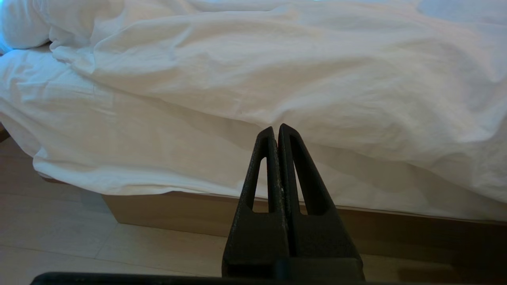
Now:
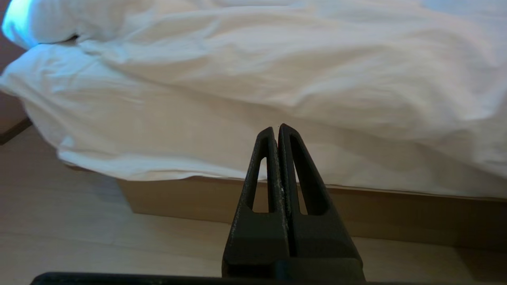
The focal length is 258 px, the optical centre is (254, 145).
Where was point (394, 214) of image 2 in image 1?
[387, 234]
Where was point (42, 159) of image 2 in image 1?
[29, 165]
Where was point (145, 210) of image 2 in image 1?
[130, 221]
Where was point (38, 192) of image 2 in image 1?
[22, 200]
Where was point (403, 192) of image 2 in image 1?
[395, 214]
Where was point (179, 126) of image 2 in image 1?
[155, 139]
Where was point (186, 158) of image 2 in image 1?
[165, 172]
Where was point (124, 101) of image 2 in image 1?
[98, 113]
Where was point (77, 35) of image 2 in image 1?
[51, 41]
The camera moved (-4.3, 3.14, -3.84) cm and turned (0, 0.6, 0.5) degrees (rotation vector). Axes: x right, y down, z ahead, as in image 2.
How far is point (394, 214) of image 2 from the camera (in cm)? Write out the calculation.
Match in image 1: (387, 234)
Lens distortion: small
Corrected for the turn = (387, 234) rotated by (0, -0.6, -0.5) degrees = (384, 232)
Parallax in y = 232 - 214 = 18 px
Pixels from centre = 232 - 145 = 87 px
Depth = (focal length × move down - pixels from centre × move ahead) / parallax = (258 × 3.14 - 87 × (-3.84)) / 18 = (810.12 - (-334.08)) / 18 = 1144.2 / 18 = 63.6 cm
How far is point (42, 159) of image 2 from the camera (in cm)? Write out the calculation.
Match in image 1: (29, 165)
Lens distortion: small
Corrected for the turn = (29, 165) rotated by (0, -0.6, -0.5) degrees = (24, 167)
Parallax in x = 24 - 42 = -18 px
Pixels from centre = 24 - 254 = -230 px
Depth = (focal length × move right - pixels from centre × move ahead) / parallax = (258 × (-4.3) - (-230) × (-3.84)) / (-18) = (-1109.4 - 883.2) / (-18) = -1992.6 / (-18) = 110.7 cm
